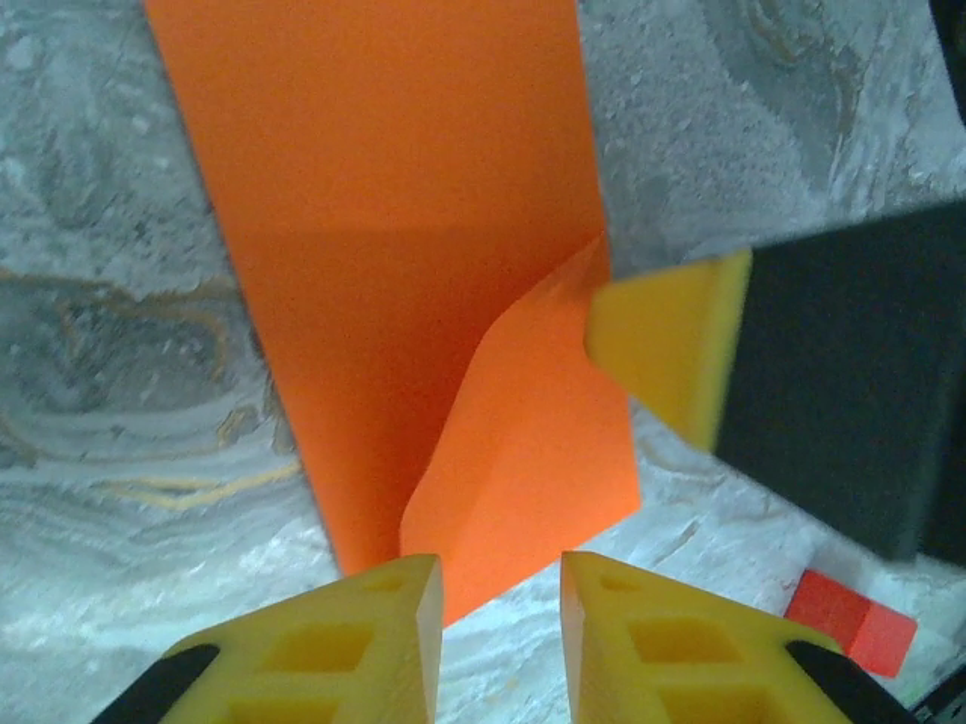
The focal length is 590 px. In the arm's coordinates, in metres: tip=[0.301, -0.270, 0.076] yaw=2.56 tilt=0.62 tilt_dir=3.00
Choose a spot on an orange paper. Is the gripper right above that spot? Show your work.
Orange paper: pixel (394, 151)
Where the gripper would land: (363, 467)
Gap right in the image ~ 0.010 m
Gap up in the image ~ 0.074 m
Image right, in the arm's axes = (cos(yaw), sin(yaw)) = (cos(2.56), sin(2.56)) = (-0.836, 0.549)
Image up, in the arm's axes = (-sin(yaw), cos(yaw)) = (-0.549, -0.836)
Move = gap right * image right + gap up * image up = 0.010 * (-0.836, 0.549) + 0.074 * (-0.549, -0.836) = (-0.049, -0.056) m
New position = tip + move = (0.301, -0.270) + (-0.049, -0.056) = (0.252, -0.326) m
Length of the move = sqrt((-0.049)**2 + (-0.056)**2) = 0.074 m
Lined up (within 0.02 m)? 0.074 >= 0.02, so no
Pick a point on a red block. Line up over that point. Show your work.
Red block: pixel (870, 632)
Where the gripper would land: (363, 467)
Gap right in the image ~ 0.211 m
Gap up in the image ~ -0.112 m
Image right, in the arm's axes = (cos(yaw), sin(yaw)) = (cos(2.56), sin(2.56)) = (-0.836, 0.549)
Image up, in the arm's axes = (-sin(yaw), cos(yaw)) = (-0.549, -0.836)
Move = gap right * image right + gap up * image up = 0.211 * (-0.836, 0.549) + (-0.112) * (-0.549, -0.836) = (-0.115, 0.209) m
New position = tip + move = (0.301, -0.270) + (-0.115, 0.209) = (0.186, -0.061) m
Length of the move = sqrt((-0.115)**2 + 0.209**2) = 0.239 m
Already lined up (within 0.02 m)? 0.239 >= 0.02, so no
